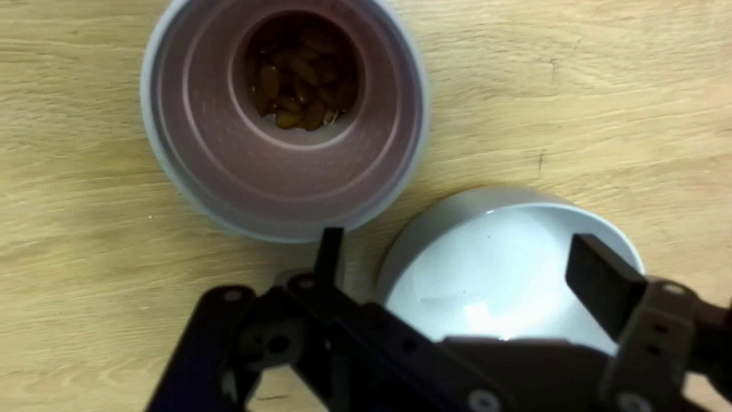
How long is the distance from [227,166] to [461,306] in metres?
0.219

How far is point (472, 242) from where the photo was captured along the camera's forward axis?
30.1cm

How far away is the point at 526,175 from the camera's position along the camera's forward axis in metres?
0.289

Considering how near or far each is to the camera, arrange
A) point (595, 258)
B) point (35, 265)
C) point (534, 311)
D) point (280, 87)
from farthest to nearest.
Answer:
point (534, 311) → point (35, 265) → point (280, 87) → point (595, 258)

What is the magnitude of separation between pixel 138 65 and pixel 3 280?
17.0 cm

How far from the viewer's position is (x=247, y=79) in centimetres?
21.9

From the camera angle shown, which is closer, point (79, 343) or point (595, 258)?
point (595, 258)

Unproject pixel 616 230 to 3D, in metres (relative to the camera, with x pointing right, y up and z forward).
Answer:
(0.142, -0.013, 0.241)

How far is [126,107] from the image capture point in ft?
0.785

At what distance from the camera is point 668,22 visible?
258mm

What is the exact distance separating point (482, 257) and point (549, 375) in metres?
0.227

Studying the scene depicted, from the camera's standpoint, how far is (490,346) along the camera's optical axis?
95 millimetres

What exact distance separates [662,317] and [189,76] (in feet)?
0.551

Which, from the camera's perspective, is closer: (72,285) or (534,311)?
(72,285)

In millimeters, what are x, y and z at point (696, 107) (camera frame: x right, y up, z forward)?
(221, 68, 284)

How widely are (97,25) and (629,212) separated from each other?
36.2 centimetres

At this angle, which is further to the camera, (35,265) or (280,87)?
(35,265)

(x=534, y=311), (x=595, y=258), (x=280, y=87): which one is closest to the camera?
(x=595, y=258)

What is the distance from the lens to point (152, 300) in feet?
0.951

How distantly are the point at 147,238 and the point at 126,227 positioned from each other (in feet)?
0.046

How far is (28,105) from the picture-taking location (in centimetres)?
23.3

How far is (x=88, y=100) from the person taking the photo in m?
0.235

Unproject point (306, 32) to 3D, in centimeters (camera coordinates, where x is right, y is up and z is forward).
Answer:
(-3.2, 9.0, 21.5)
